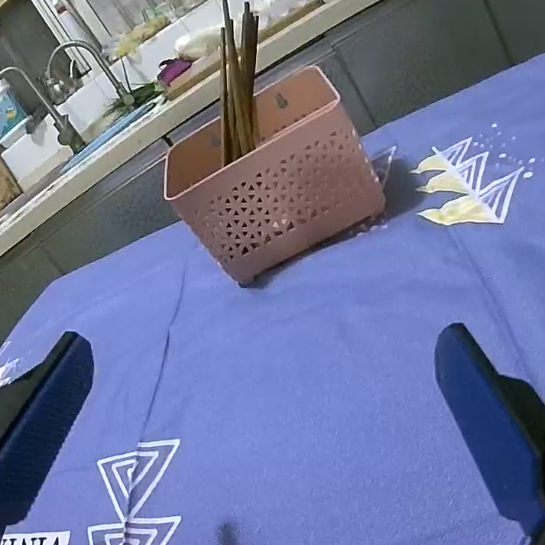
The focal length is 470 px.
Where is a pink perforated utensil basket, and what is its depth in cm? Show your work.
Pixel: (280, 194)
Endpoints: (184, 222), (356, 132)
Size in the image = sqrt((356 - 184)**2 + (222 - 132)**2) = 194 px
Physical size ~ 15.5 cm
Distance = focal length * physical size / size in the image = 470 * 15.5 / 194 = 37.6 cm
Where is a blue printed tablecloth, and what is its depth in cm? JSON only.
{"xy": [336, 376], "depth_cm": 27.2}
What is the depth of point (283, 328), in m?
0.336
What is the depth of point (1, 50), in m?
1.352
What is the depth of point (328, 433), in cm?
24.1
